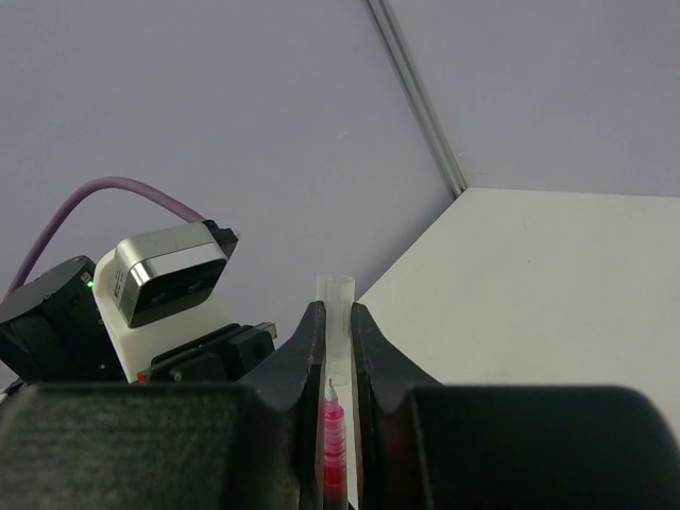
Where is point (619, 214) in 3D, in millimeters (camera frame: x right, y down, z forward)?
(439, -72, 655)

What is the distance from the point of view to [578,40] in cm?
57.2

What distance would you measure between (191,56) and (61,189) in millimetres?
269

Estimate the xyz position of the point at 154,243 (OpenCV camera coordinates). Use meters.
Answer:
(-0.080, -0.007, 0.174)

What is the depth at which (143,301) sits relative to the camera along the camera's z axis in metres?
0.17

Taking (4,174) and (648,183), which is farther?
(648,183)

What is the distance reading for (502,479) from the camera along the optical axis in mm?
30

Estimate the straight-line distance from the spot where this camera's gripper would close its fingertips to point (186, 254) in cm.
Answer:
7.5

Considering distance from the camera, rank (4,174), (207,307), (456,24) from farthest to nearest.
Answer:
(456,24)
(4,174)
(207,307)

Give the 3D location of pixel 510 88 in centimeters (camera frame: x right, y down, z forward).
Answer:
(28.2, -29.0, 70.1)

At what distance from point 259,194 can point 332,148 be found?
0.17 m

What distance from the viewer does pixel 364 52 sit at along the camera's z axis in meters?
0.78

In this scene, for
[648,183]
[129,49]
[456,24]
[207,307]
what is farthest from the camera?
[456,24]

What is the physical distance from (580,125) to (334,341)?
676 millimetres

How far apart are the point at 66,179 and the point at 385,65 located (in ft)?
1.94

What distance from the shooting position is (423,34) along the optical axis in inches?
29.52

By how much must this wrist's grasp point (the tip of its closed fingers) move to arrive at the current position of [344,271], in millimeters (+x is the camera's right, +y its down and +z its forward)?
(3, 5, 700)

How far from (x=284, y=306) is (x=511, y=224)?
0.45 meters

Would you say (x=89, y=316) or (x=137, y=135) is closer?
(x=89, y=316)

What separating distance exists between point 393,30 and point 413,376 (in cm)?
84.1

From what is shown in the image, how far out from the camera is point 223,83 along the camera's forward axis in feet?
2.14

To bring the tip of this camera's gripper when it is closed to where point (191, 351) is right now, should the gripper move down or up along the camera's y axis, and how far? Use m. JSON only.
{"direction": "down", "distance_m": 0.023}

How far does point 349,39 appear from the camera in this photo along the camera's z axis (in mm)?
760

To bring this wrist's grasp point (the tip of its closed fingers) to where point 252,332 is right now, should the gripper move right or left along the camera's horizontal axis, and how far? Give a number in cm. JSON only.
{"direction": "left", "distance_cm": 4.4}

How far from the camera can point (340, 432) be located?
0.16 meters

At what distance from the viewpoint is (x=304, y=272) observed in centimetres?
79.8

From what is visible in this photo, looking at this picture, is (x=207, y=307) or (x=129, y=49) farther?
(x=129, y=49)
